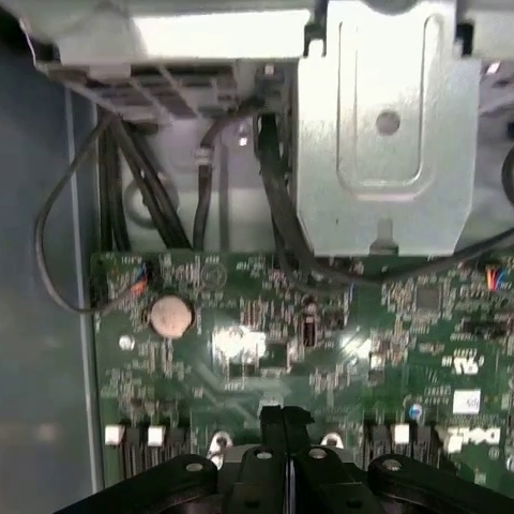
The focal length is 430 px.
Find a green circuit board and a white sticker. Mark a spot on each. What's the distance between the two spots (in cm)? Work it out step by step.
Green circuit board: at (443, 353), depth ≈ 20.7 cm
White sticker: at (467, 398), depth ≈ 20.9 cm
Difference in the image plane ≈ 2.7 cm
Depth difference = 20.9 - 20.7 = 0.2 cm
Straight-line distance = √(difference in the image plane² + depth difference²) = √(2.7² + 0.2²) = 2.7 cm
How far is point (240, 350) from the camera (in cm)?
20.9
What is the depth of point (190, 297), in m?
0.206
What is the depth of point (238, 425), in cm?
21.5
